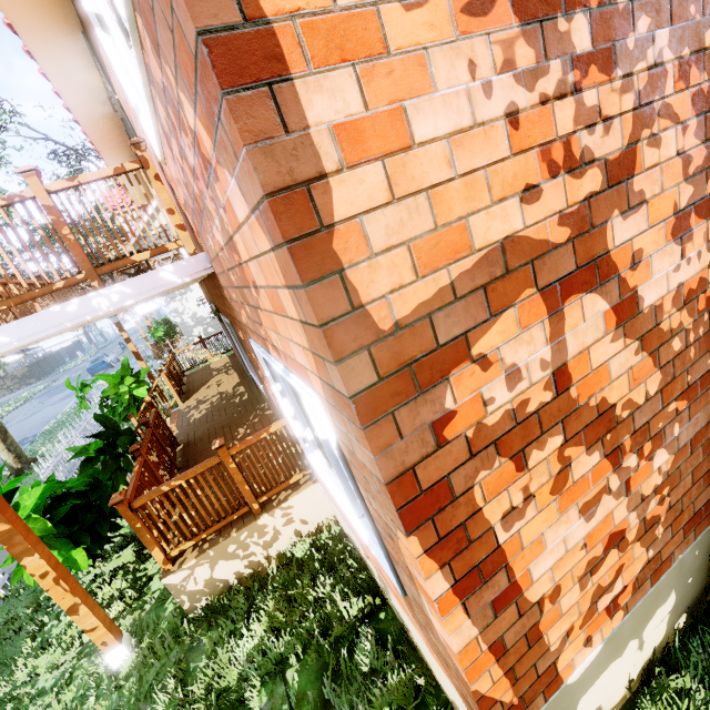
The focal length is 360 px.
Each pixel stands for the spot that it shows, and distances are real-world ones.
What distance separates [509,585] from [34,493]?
541 centimetres

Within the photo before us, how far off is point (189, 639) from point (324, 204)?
5.07 meters

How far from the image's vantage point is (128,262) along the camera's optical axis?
3387mm

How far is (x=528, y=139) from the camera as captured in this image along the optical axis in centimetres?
126

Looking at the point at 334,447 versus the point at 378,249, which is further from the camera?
the point at 334,447

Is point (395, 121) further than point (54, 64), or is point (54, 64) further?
point (54, 64)

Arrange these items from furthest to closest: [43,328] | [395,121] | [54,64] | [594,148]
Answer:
[54,64] > [43,328] > [594,148] > [395,121]

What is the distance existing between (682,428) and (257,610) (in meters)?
4.37

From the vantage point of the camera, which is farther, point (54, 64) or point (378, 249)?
point (54, 64)

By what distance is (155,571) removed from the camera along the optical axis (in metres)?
5.24

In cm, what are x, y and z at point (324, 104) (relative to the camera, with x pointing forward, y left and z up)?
(96, 8, 68)

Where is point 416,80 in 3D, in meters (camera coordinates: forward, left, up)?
(1.06, -0.18, 0.82)

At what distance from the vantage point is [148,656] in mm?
3949

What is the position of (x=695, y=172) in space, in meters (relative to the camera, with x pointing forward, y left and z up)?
(1.71, -1.64, 0.88)

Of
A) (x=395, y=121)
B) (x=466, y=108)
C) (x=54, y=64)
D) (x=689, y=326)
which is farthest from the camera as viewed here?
(x=54, y=64)

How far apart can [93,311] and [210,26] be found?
3151mm

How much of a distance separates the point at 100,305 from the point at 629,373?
399 cm

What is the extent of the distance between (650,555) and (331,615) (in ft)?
9.25

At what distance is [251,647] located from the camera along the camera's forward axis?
11.8ft

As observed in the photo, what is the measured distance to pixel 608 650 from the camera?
2195mm

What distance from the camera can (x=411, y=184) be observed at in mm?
1105

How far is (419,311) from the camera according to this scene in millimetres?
1199

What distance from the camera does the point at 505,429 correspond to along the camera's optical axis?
1473 millimetres
